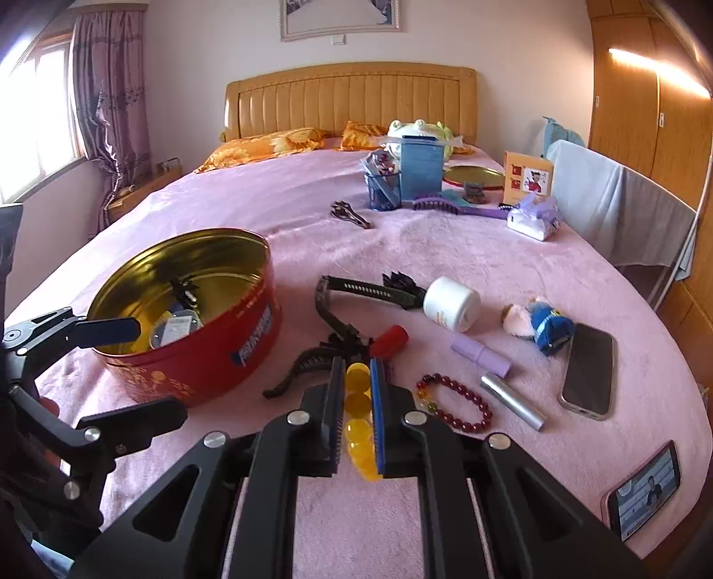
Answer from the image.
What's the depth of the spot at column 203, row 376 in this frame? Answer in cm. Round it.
22 centimeters
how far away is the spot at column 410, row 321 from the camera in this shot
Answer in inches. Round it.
13 inches
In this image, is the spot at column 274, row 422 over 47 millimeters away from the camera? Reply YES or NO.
YES
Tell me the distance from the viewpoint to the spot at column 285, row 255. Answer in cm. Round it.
46 centimeters
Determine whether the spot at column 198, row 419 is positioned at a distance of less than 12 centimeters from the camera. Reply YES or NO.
NO
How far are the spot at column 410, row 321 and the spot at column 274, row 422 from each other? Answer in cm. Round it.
28 centimeters
